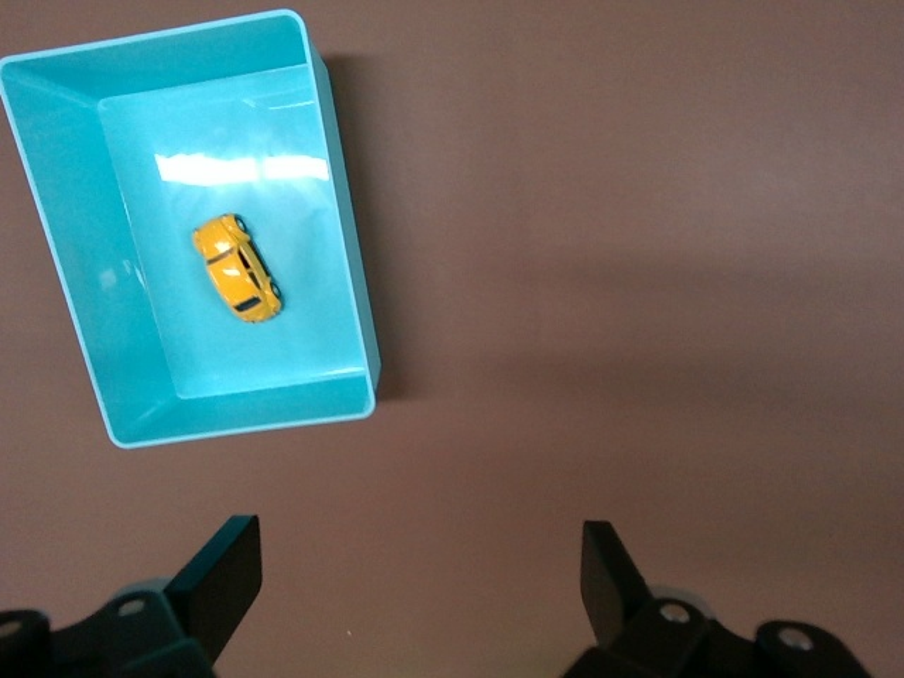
(1) If this photo were cropped to just its right half, would most of the turquoise bin at pixel 151,134 survive the crop?
Solution: no
(2) After a horizontal flip (left swapped with right), which half of the image would the turquoise bin at pixel 151,134 be in, left or right?
Solution: right
